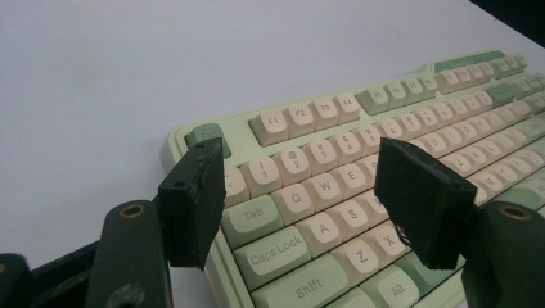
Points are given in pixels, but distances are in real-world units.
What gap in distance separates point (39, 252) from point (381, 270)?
0.528 ft

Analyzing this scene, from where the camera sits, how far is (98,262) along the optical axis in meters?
0.054

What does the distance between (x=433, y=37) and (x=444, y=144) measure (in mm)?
252

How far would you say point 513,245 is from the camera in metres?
0.055

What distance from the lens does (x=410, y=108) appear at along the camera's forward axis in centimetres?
20.8

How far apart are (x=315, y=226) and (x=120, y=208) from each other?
0.087m

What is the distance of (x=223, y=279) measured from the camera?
0.117m

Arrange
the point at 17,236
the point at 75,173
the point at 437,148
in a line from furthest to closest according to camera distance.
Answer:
the point at 437,148 → the point at 75,173 → the point at 17,236

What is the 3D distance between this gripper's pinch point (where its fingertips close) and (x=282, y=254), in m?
0.043

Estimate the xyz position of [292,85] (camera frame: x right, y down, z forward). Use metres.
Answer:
(0.017, -0.060, 0.245)

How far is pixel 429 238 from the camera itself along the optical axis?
0.244 ft

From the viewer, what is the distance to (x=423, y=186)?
78mm

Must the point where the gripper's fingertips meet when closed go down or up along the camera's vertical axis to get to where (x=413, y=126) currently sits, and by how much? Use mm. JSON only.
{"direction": "up", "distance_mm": 21}

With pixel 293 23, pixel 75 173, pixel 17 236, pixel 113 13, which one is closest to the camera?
pixel 17 236

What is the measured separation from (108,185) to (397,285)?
0.517 feet

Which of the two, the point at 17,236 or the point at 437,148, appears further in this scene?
the point at 437,148

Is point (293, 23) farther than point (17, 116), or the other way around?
point (293, 23)

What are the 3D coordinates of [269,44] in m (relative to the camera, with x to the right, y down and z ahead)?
(-0.003, -0.109, 0.276)

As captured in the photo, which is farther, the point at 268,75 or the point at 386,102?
the point at 268,75

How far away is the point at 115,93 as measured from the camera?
0.199 m

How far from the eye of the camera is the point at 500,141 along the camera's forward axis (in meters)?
0.203

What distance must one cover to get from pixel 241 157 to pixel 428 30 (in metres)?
0.366

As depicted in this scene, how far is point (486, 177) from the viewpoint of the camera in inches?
7.01

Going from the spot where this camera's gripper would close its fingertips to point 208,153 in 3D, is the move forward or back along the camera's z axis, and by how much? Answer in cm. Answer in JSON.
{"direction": "back", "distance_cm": 2.3}

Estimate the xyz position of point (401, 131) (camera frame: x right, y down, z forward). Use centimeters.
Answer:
(8.5, -1.5, 18.2)

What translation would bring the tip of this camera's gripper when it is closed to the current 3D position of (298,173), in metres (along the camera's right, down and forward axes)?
(0.004, 0.008, 0.034)

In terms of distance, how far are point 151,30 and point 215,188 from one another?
22.5 centimetres
